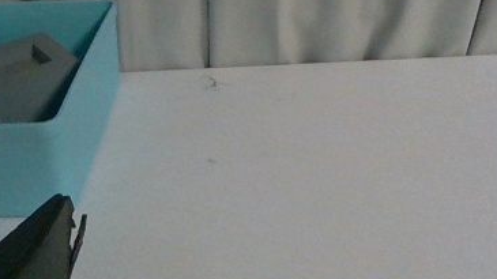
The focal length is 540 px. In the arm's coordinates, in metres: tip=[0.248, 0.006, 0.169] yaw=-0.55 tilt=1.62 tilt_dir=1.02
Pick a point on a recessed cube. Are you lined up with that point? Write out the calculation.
Recessed cube: pixel (18, 80)
Where the gripper would land if it went straight down: below the image
Gap right in the image ≈ -0.202 m
Gap up in the image ≈ 0.355 m
Image right, in the arm's axes = (cos(yaw), sin(yaw)) = (cos(-0.55), sin(-0.55)) = (0.853, -0.523)
Image up, in the arm's axes = (-sin(yaw), cos(yaw)) = (0.523, 0.853)
Move = gap right × image right + gap up × image up = -0.202 × (0.853, -0.523) + 0.355 × (0.523, 0.853) = (0.013, 0.408) m
New position = tip + move = (0.248, 0.006) + (0.013, 0.408) = (0.261, 0.414) m
Distance to move = √(0.013² + 0.408²) = 0.408 m
Lined up (within 0.02 m)? 0.408 ≥ 0.02, so no
